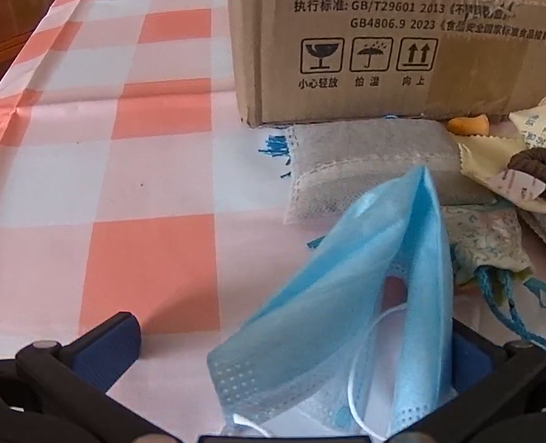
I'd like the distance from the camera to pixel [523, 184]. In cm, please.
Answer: 15.1 centimetres.
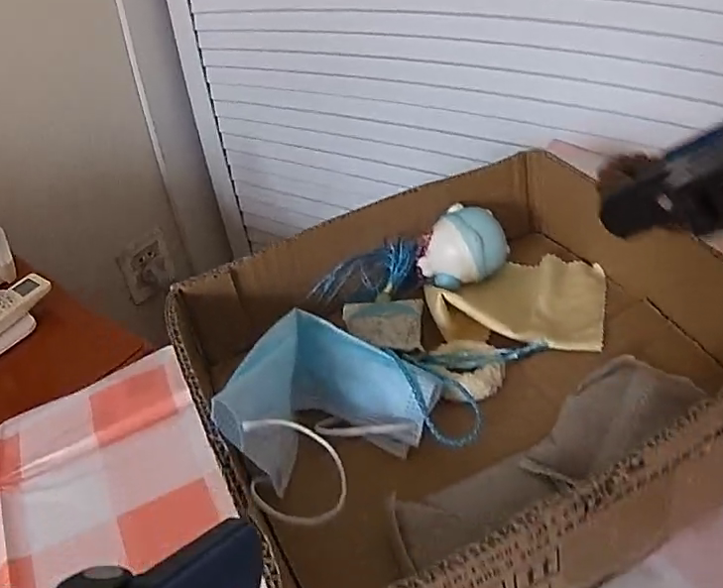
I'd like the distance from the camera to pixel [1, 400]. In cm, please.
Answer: 58.0 centimetres.
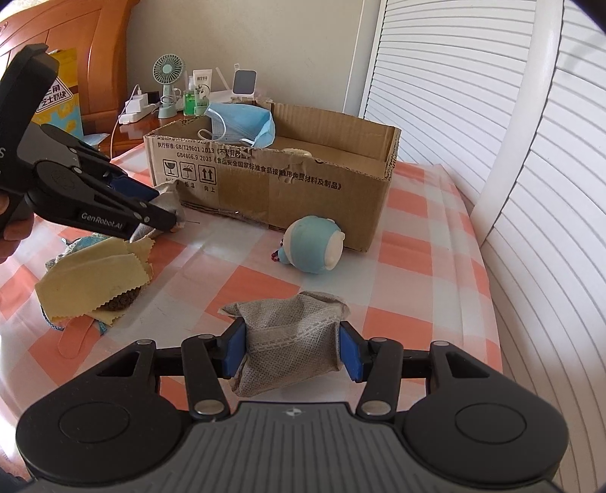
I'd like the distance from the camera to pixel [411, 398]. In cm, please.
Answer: 15.7 centimetres.
